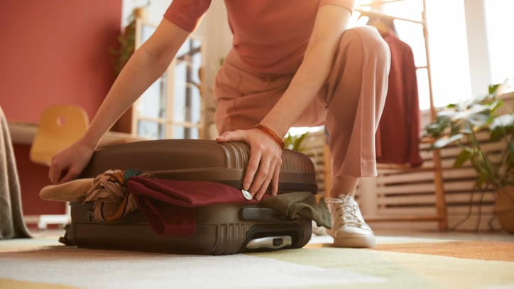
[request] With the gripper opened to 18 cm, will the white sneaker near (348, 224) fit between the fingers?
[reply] Yep
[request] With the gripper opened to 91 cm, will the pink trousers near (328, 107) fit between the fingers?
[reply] Yep
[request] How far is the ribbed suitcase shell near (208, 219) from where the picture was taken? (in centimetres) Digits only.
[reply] 149.5
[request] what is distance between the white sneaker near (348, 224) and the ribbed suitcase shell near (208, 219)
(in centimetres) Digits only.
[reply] 45.8
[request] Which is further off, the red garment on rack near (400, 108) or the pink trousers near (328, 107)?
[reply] red garment on rack
